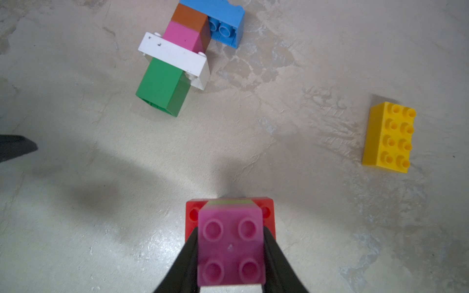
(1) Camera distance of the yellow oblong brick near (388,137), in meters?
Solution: 0.166 m
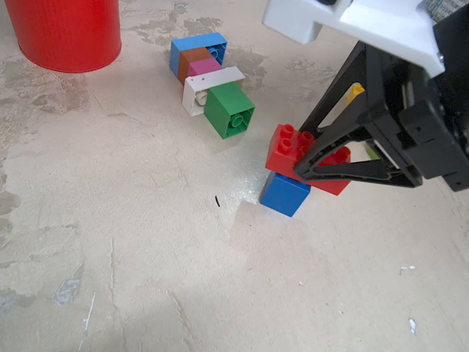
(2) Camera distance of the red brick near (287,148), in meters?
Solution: 0.239 m
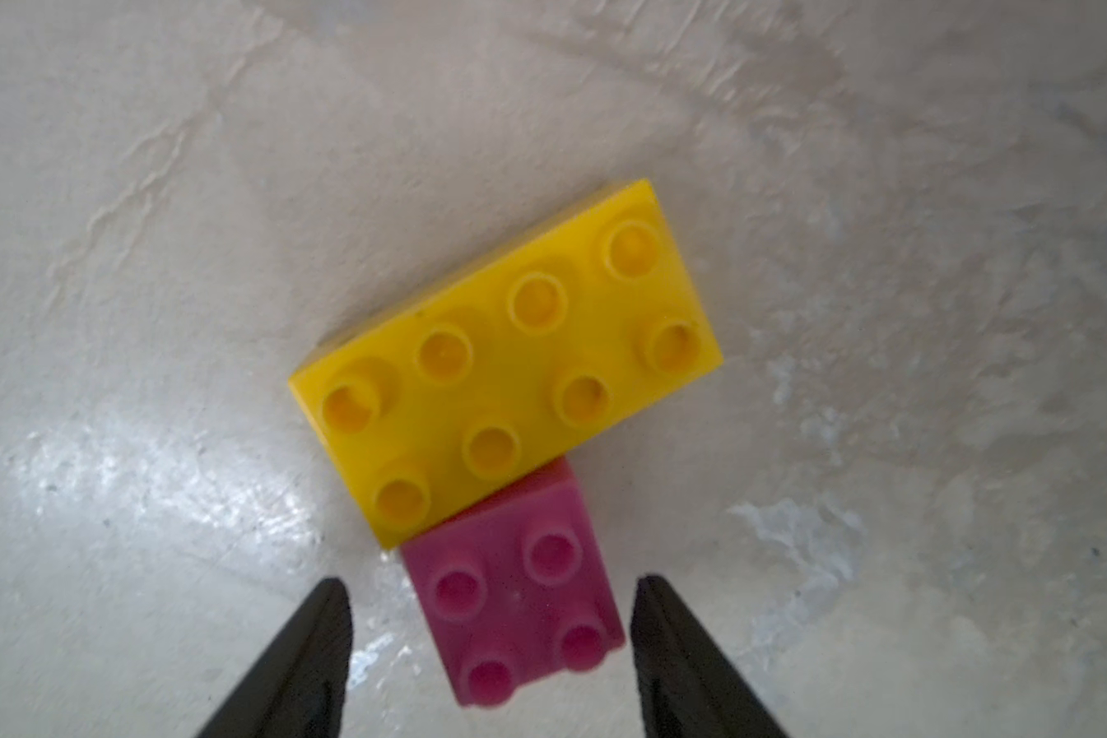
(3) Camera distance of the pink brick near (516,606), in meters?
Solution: 0.096 m
